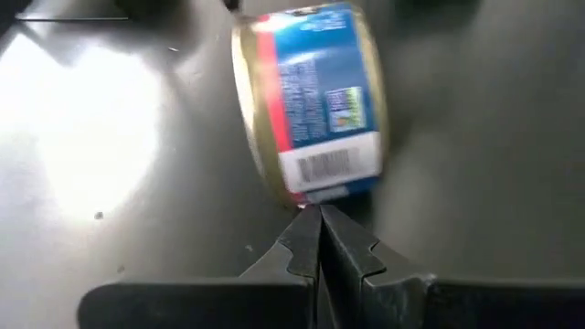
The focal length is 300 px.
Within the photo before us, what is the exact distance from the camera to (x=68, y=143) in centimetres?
22.5

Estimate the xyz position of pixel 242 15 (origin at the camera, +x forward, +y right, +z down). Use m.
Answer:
(0.236, -0.042, -0.121)

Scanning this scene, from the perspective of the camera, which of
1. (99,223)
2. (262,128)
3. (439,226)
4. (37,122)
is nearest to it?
(262,128)

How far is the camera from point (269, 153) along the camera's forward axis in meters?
0.112

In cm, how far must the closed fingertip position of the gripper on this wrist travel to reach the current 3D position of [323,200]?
1.7

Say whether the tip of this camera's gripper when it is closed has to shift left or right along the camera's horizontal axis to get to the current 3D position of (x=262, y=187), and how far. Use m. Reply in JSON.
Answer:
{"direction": "left", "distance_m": 0.028}

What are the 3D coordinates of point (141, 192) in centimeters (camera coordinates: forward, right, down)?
(18.7, -9.7, 1.6)

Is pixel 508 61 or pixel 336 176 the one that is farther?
pixel 508 61

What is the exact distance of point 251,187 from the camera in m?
0.169

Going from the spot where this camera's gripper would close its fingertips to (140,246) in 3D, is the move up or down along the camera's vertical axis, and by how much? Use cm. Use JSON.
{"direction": "down", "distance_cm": 2.7}

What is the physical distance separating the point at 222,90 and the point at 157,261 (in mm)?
119

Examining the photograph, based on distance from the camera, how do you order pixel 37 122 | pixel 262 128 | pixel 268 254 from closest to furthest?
pixel 268 254 → pixel 262 128 → pixel 37 122

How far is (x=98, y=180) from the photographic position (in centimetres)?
20.0

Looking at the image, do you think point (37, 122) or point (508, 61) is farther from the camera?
point (37, 122)

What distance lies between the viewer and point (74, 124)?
0.761 ft

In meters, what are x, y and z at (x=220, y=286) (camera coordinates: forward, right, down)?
(0.034, -0.009, 0.014)

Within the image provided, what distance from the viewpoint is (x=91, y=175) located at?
0.669ft

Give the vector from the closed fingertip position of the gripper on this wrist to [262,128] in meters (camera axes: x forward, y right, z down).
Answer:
(0.000, -0.022, -0.033)

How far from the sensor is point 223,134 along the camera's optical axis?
0.191 meters

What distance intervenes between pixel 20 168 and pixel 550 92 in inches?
13.84

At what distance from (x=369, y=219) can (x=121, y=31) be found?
28.1 centimetres

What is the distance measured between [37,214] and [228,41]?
182mm

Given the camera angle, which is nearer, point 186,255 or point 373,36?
point 186,255

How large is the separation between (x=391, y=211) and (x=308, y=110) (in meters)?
0.071

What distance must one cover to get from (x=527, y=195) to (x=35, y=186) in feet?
0.998

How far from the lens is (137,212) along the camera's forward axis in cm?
18.1

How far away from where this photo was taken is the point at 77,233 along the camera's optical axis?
0.185 metres
